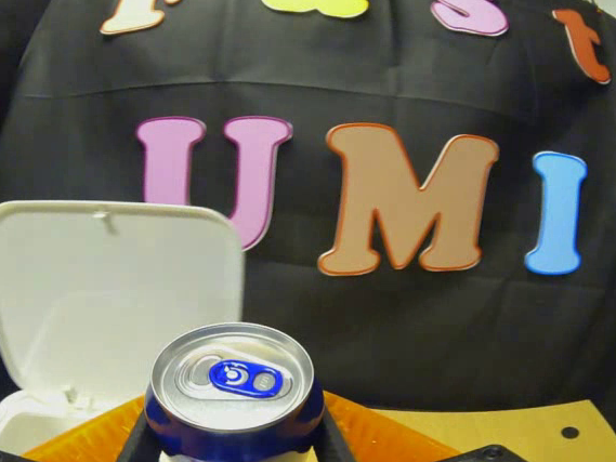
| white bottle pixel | not found |
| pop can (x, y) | (233, 413) |
